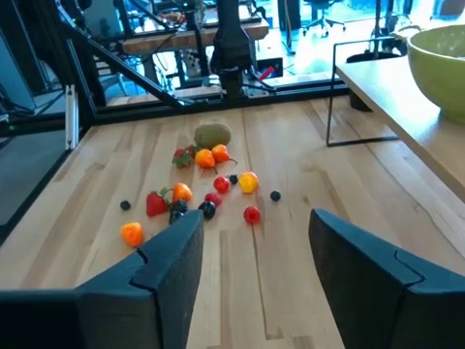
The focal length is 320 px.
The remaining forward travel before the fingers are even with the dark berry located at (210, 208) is 0.300 m.
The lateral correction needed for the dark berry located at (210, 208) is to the left.
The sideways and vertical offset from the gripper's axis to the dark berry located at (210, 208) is 0.043 m to the left and 0.144 m down.
